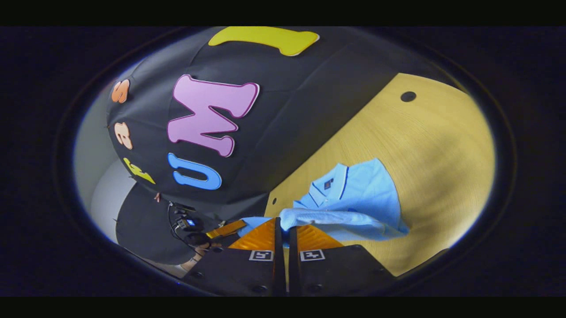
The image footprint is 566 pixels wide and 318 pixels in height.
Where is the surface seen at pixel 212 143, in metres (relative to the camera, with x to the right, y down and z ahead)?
(-0.273, -0.084, 0.484)

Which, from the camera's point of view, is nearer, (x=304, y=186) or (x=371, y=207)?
(x=371, y=207)

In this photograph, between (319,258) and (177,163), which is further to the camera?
(177,163)

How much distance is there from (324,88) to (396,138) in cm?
27.4

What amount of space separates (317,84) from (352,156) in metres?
0.27

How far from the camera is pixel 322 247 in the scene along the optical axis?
7.6 centimetres

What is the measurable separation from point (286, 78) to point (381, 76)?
33.7cm

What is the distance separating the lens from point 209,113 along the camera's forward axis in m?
0.39

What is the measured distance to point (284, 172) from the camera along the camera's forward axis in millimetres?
714

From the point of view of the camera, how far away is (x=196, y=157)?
53.4cm

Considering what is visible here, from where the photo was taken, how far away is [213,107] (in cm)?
37.4

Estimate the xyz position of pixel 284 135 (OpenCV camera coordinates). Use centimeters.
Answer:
(0.2, -11.5, 51.5)

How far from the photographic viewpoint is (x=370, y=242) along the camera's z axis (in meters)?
0.19

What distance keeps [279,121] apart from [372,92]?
0.36 meters

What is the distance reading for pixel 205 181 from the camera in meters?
0.68

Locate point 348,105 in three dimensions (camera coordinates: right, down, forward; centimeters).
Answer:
(22.8, -22.9, 42.1)

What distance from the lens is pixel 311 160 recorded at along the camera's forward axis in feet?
2.15

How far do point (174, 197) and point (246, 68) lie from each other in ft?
3.05

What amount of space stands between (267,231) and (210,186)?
0.74 m

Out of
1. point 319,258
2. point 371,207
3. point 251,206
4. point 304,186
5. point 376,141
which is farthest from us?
point 251,206

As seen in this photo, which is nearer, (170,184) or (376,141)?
(376,141)

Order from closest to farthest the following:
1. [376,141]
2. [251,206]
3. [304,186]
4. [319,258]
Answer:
[319,258] → [376,141] → [304,186] → [251,206]

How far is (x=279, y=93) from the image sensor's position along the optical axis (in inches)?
14.77
